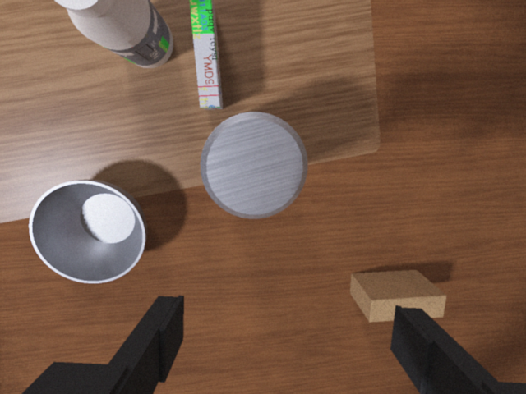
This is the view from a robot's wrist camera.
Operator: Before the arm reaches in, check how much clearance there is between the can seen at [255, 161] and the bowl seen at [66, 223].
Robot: about 7.4 cm
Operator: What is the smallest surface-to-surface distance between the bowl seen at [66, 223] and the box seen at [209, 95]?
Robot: about 9.8 cm
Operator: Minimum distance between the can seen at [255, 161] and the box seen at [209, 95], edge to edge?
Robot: about 1.1 cm
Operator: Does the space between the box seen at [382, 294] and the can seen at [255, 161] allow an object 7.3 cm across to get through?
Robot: yes
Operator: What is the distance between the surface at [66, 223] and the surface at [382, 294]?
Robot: about 31.6 cm
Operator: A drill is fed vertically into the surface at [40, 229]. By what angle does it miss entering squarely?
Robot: about 80°
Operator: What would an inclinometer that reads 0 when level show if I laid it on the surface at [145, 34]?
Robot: about 90°
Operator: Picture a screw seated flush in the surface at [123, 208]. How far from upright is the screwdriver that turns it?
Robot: about 0°
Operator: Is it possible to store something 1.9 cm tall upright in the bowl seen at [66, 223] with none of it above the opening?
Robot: yes
